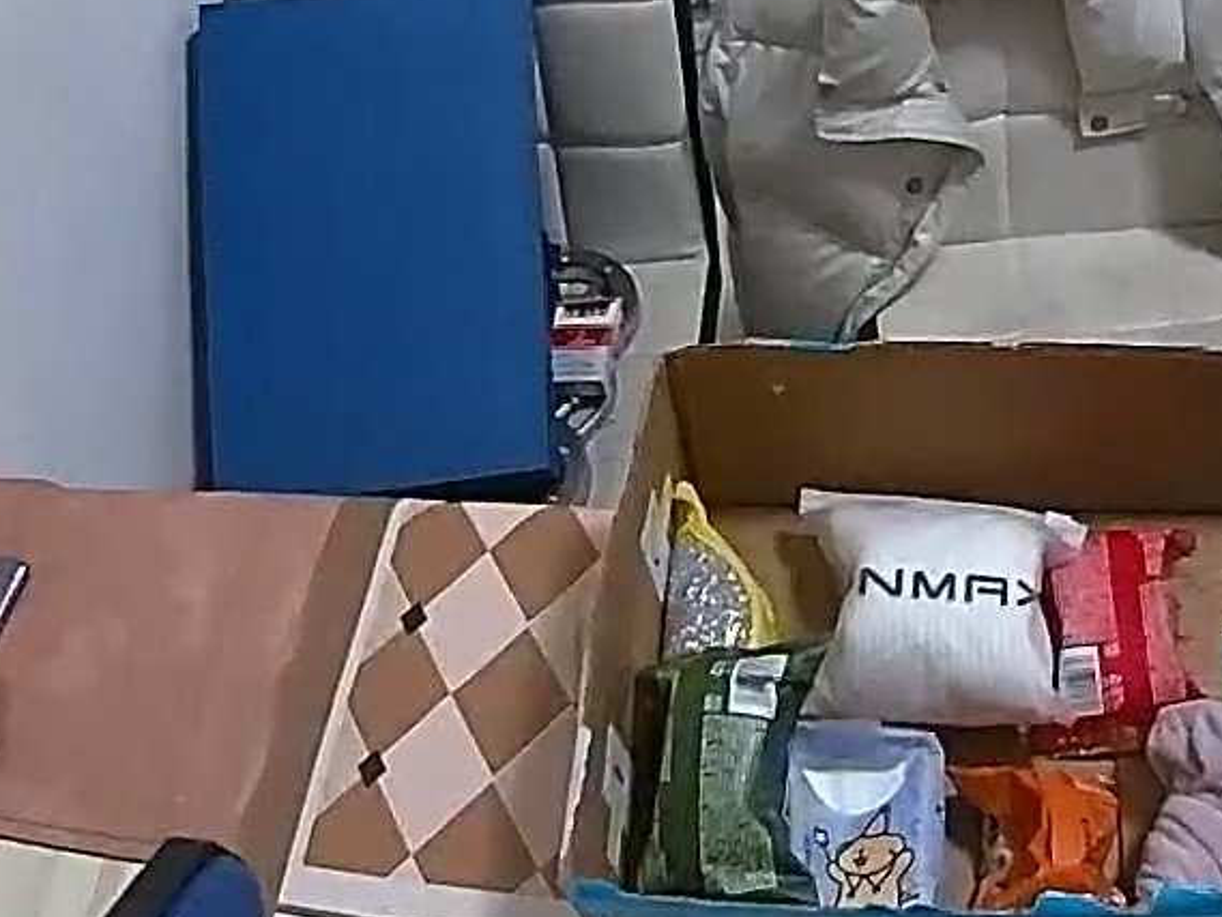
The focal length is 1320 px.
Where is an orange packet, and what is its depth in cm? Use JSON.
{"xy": [1046, 825], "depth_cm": 46.9}
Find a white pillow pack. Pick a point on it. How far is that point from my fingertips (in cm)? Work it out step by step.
Where the fingertips would meet: pixel (803, 822), depth ≈ 13.1 cm
White pillow pack: pixel (943, 610), depth ≈ 52.0 cm
Forward = object depth - fingertip depth = 52.0 - 13.1 = 38.9 cm
Right of the fingertips ≈ 5.5 cm
Down from the fingertips ≈ 1.8 cm
Total distance = sqrt(forward^2 + right^2 + down^2) = sqrt(38.9^2 + 5.5^2 + 1.8^2) = 39.3 cm
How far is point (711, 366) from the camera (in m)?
0.558
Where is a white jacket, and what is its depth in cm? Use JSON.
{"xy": [1128, 28], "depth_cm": 101.6}
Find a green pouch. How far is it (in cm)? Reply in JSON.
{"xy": [718, 767], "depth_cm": 46.1}
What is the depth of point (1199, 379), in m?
0.547
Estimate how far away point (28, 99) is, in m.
0.746
